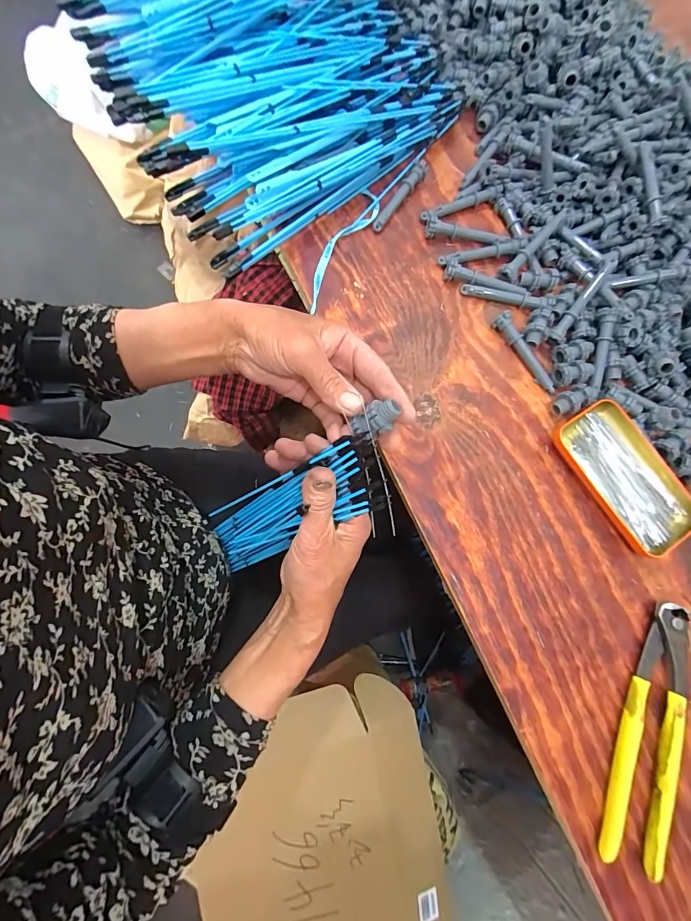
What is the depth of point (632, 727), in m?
0.314
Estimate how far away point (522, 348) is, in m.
0.387
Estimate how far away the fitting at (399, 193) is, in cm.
42.8
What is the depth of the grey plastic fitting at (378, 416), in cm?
28.2
